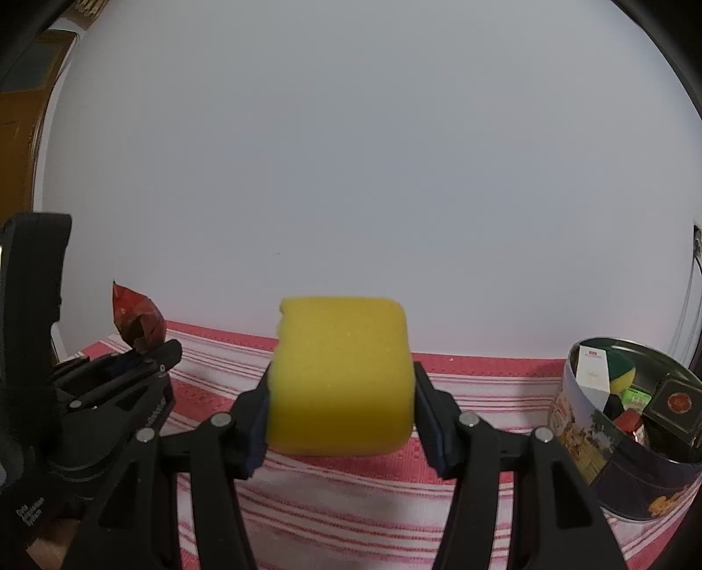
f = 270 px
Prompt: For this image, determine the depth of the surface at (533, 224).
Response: 302 millimeters

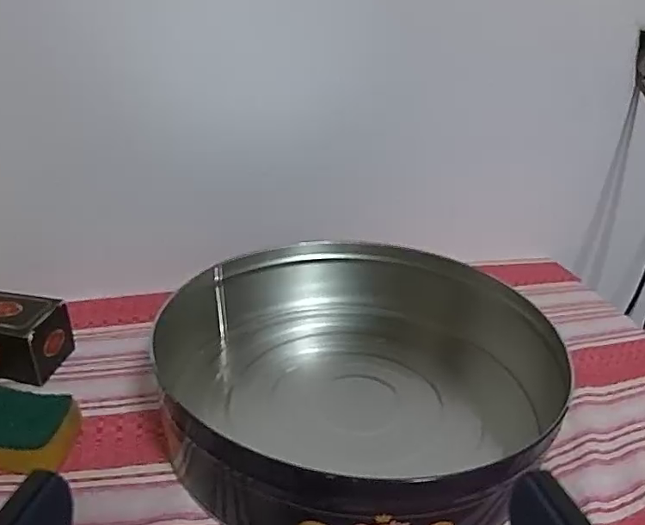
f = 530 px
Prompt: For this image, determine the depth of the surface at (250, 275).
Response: 416 millimeters

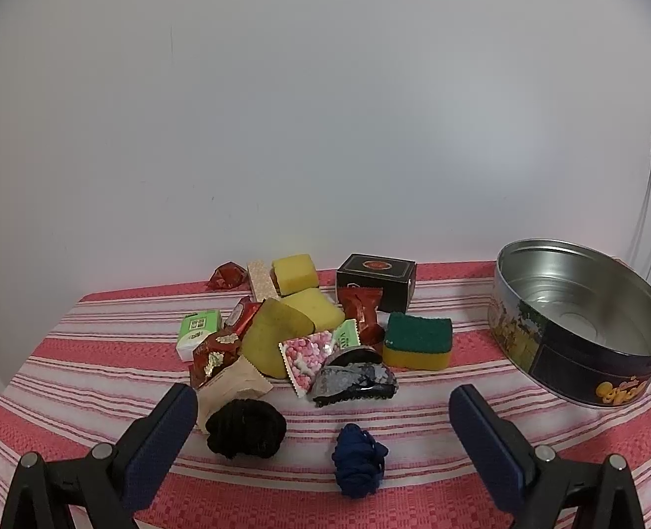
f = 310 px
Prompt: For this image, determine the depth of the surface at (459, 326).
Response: 322 millimeters

